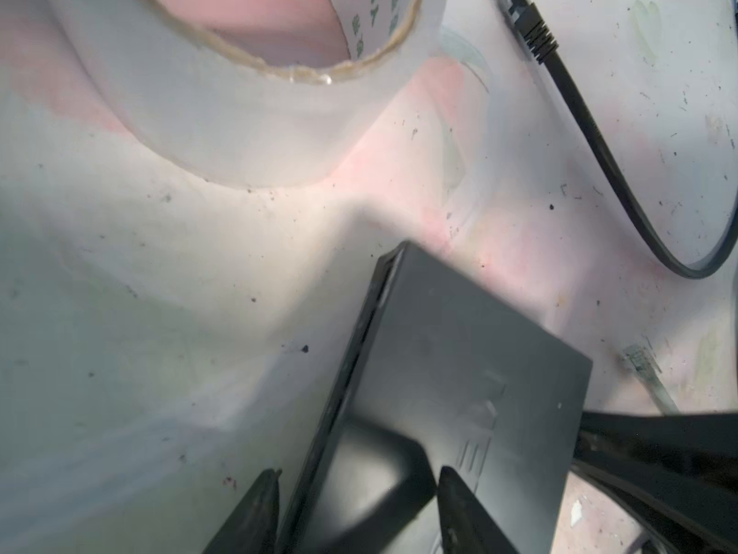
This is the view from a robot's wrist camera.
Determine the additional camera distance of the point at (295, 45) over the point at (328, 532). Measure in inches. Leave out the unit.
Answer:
1.5
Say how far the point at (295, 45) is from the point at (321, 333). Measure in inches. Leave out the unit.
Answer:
3.7
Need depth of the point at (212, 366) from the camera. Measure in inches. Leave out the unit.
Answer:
3.6
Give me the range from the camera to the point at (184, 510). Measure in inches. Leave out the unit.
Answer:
3.3
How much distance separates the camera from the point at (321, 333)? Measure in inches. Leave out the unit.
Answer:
4.3
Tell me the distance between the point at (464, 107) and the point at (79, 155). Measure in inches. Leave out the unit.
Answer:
5.6
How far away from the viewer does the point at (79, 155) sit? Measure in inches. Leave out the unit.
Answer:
3.3
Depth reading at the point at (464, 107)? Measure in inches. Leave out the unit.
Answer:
5.8
